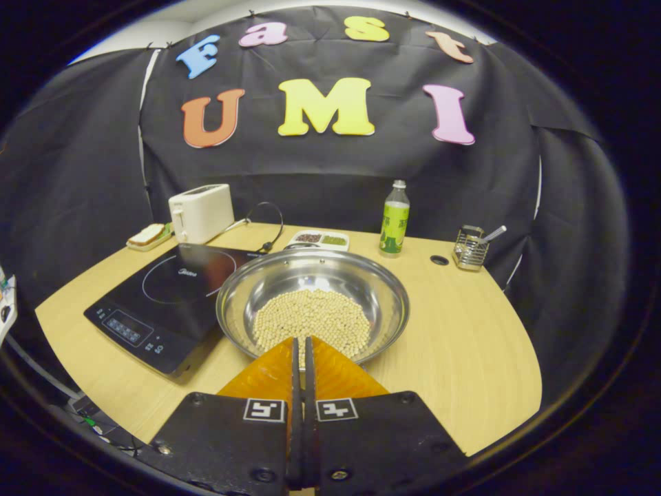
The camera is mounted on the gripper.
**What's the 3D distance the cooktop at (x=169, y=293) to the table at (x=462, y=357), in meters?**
0.489 m

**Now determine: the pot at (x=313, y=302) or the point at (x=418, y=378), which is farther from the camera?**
the pot at (x=313, y=302)

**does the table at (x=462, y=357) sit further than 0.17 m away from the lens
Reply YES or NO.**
YES

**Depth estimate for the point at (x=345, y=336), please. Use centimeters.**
29.6 cm

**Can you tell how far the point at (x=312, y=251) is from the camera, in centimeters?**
40.7 cm

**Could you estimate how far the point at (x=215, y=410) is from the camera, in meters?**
0.054 m

